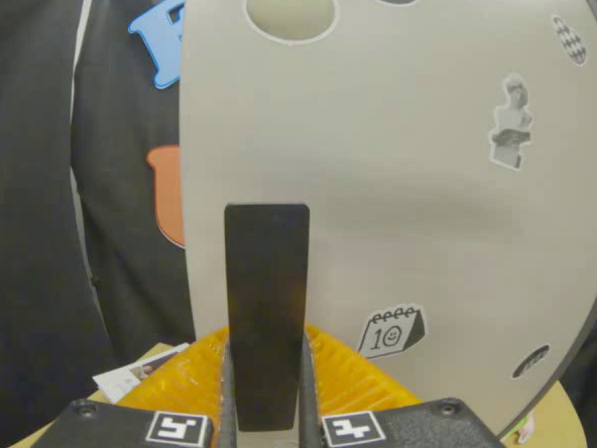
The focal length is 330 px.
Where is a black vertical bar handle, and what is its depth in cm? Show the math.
Location: (265, 343)
Edge pixels: (228, 317), (304, 317)
Span in pixels = 304 − 228 = 76 px
Physical span ≈ 3.0 cm
Distance = focal length × physical span ÷ span in pixels = 330 × 3.0 ÷ 76 = 13.0 cm
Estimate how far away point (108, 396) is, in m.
0.48
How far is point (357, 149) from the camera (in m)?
0.15
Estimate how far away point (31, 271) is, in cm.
75.4
